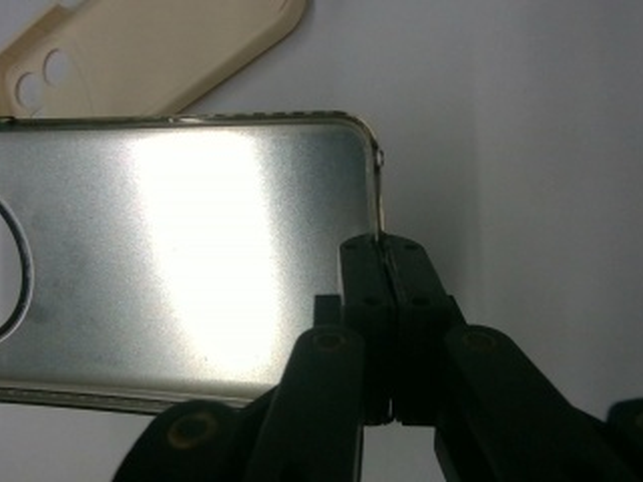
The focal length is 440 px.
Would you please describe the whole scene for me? A black gripper reaches in from the bottom of the view towards a shiny, silvery-grey item that looks like a phone case, with part of a ring visible at the left edge. Behind it, at the top left, is a beige item with round holes that also looks like a phone case. Both are on a plain, pale surface.
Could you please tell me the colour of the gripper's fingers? Black
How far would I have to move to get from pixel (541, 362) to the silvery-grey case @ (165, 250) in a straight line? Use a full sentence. Pixel (541, 362) and the silvery-grey case @ (165, 250) sit about 0.12 metres from each other.
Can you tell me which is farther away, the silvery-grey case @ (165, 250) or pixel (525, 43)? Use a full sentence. As for the silvery-grey case @ (165, 250) and pixel (525, 43), the farther away is pixel (525, 43).
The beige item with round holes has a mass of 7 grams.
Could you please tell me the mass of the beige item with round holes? The beige item with round holes has a mass of 7 grams.
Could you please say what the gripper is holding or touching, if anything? The edge of the silvery-grey case
